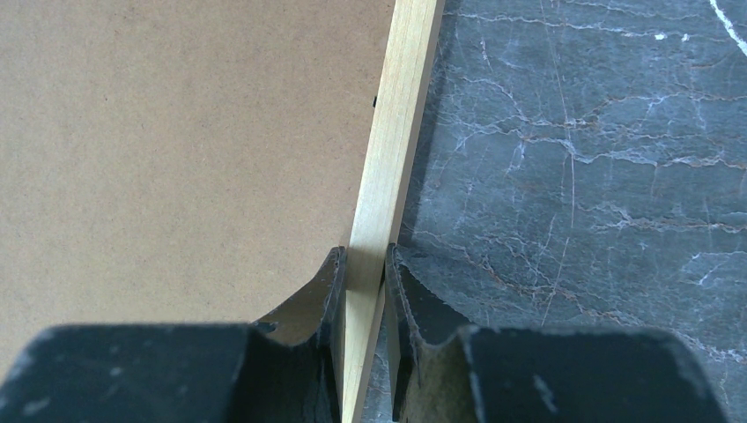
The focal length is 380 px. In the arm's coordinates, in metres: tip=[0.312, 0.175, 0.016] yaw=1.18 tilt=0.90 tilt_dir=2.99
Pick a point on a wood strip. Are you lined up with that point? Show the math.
Wood strip: pixel (385, 206)
Spot straight below the gripper: (367, 255)
Error right in the image ≈ 0.007 m
Error up in the image ≈ 0.019 m
Image right, in the arm's axes = (cos(yaw), sin(yaw)) = (cos(1.18), sin(1.18)) = (0.381, 0.925)
Image up, in the arm's axes = (-sin(yaw), cos(yaw)) = (-0.925, 0.381)
Move = error right × image right + error up × image up = 0.007 × (0.381, 0.925) + 0.019 × (-0.925, 0.381) = (-0.015, 0.014) m
Target = tip + move = (0.312, 0.175) + (-0.015, 0.014) = (0.297, 0.189) m
Distance to move = √((-0.015)² + 0.014²) = 0.021 m
Lined up (within 0.02 m)? 0.021 ≥ 0.02, so no
